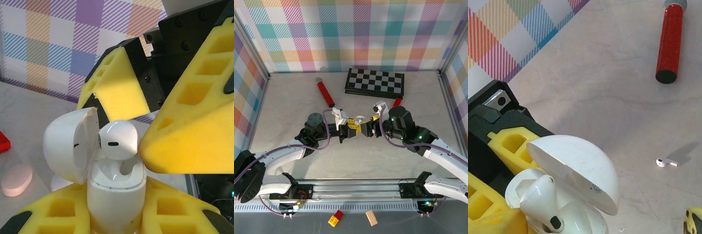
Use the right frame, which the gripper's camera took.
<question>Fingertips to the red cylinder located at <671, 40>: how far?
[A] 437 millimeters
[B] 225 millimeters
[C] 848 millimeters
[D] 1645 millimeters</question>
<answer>A</answer>
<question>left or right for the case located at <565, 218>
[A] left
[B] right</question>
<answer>A</answer>
